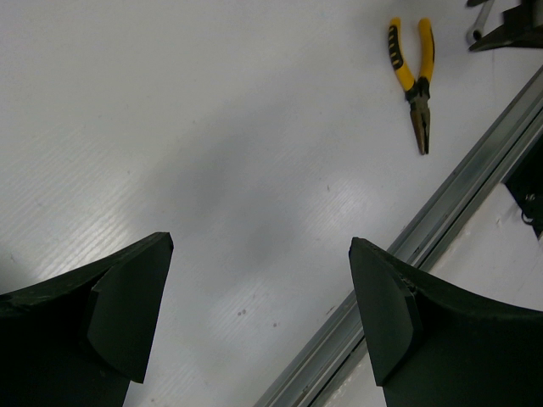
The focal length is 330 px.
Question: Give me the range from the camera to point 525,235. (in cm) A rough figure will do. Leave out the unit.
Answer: 47

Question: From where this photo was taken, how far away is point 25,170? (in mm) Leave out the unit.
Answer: 282

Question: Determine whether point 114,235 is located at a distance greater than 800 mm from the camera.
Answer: no

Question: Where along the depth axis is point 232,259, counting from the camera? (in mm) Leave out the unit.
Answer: 342

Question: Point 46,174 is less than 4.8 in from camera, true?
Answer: no

